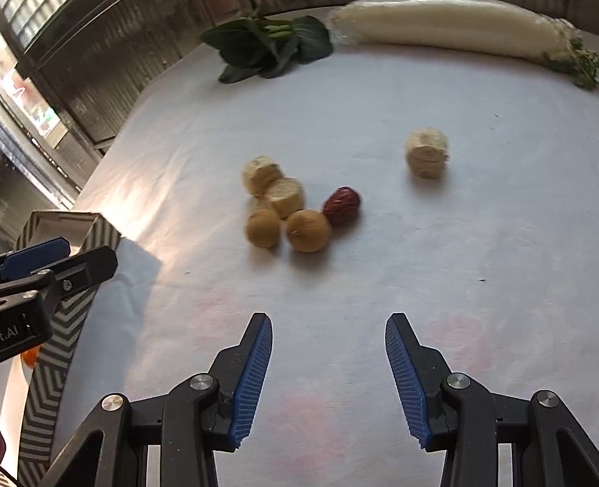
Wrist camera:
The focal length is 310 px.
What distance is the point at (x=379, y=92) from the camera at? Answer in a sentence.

The depth is 26.5cm.

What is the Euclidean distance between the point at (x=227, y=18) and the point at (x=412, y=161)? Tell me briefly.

Straight line: 55.1cm.

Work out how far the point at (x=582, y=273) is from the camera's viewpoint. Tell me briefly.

Maybe 13.0cm.

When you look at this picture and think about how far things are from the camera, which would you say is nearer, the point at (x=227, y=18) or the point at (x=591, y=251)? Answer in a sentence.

The closer one is the point at (x=591, y=251).

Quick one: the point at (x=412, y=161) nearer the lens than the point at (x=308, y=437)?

nope

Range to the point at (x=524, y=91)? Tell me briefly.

Approximately 21.7cm.

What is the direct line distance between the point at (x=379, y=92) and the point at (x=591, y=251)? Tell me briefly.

Approximately 22.9cm.

